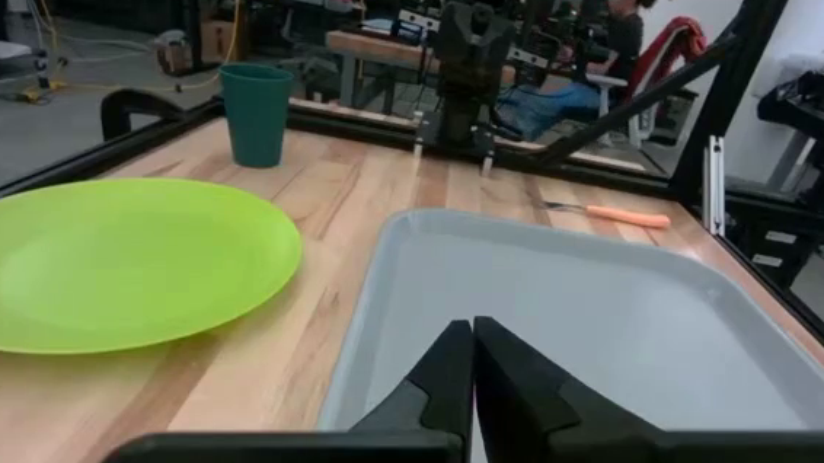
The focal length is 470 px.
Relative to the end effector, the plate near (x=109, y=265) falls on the left.
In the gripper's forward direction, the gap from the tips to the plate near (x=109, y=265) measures 23.2 centimetres.
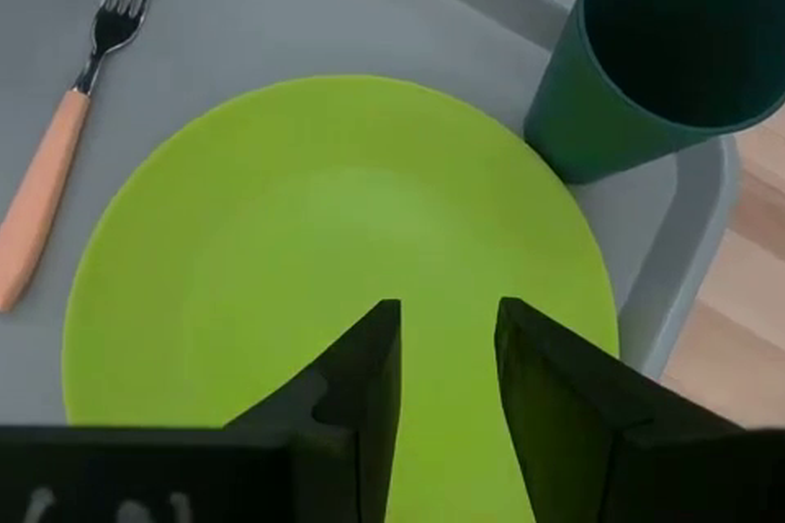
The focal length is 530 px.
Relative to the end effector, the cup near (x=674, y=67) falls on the right.
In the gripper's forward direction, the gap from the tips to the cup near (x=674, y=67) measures 14.4 centimetres.
